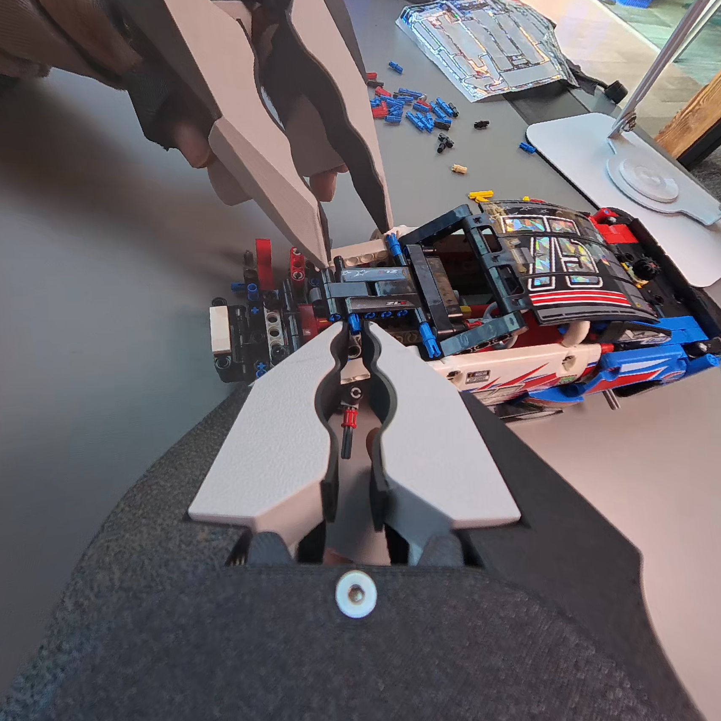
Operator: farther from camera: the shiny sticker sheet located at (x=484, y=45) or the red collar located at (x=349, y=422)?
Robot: The shiny sticker sheet is more distant.
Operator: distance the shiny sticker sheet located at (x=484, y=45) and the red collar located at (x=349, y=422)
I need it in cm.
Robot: I get 47.9 centimeters.
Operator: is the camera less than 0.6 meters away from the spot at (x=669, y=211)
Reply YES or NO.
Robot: YES
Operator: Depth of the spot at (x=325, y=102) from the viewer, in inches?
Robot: It's roughly 6.0 inches from the lens.
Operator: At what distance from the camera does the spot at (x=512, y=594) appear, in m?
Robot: 0.050 meters or so.
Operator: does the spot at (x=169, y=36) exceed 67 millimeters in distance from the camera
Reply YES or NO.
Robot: YES
